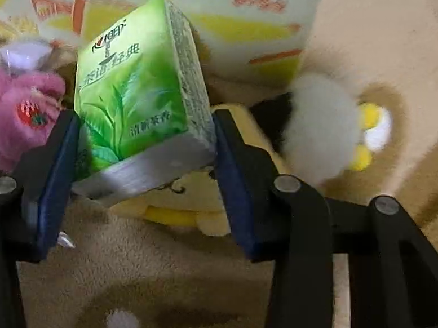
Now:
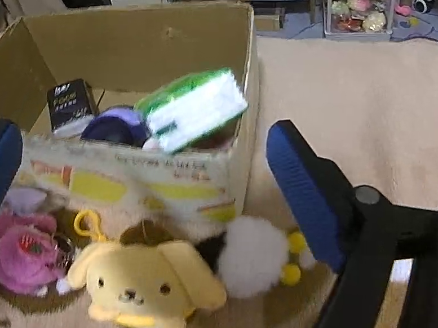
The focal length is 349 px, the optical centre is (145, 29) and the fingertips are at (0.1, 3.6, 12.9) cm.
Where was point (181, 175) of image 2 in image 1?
[244, 0]
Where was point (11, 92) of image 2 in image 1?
out of view
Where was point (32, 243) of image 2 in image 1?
[34, 111]
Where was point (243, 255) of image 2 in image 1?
[317, 124]
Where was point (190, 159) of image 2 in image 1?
out of view
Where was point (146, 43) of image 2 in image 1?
out of view
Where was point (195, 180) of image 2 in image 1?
[263, 9]
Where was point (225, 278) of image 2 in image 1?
[292, 155]
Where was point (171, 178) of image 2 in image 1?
[228, 6]
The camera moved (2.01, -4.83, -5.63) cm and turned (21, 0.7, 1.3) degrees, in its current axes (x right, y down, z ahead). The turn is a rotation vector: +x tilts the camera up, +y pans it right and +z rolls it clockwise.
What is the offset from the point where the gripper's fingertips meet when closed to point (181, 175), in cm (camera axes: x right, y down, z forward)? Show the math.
In image 1: (244, 0)
Lens distortion: large, but it mostly cancels out here
With the camera's turn undone = (244, 0) rotated by (-21, -0.7, -1.3) degrees = (244, 128)
Disparity in x = 244 - 181 = 63 px
Pixels from centre = 244 - 145 = 99 px
Depth = (focal length * move right - pixels from centre * move ahead) / disparity = (349 * 2.01 - 99 * (-5.63)) / 63 = (701.49 - (-557.37)) / 63 = 1258.86 / 63 = 20.0 cm
Right of the camera ≈ 2.2 cm
Down from the camera ≈ 8.9 cm
From the fingertips = (right, down, depth) - fingertips = (2.2, 8.9, 20.0) - (0.1, 3.6, 12.9) = (2.1, 5.3, 7.1) cm
Is that point where the fingertips would close? no
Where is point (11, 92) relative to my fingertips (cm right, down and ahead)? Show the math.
In image 1: out of view, so can't triangulate
Depth ≈ 34.8 cm
Right of the camera ≈ -14.2 cm
Down from the camera ≈ 6.6 cm
From the fingertips = (right, down, depth) - fingertips = (-14.2, 6.6, 34.8) - (0.1, 3.6, 12.9) = (-14.3, 3.0, 21.9) cm
Is that point where the fingertips would close? no
